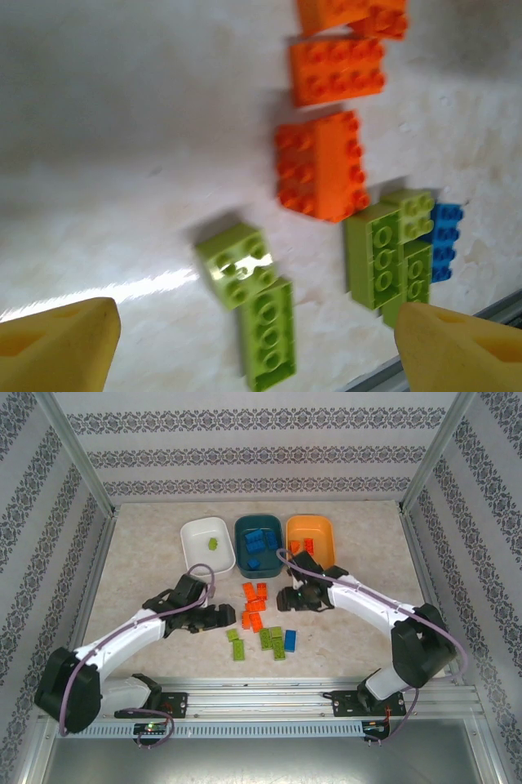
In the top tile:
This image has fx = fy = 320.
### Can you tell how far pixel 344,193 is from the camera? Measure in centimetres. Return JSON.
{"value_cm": 16.6}

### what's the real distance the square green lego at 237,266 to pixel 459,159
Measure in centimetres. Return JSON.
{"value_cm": 23.2}

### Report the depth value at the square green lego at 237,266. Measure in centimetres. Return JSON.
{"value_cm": 15.0}

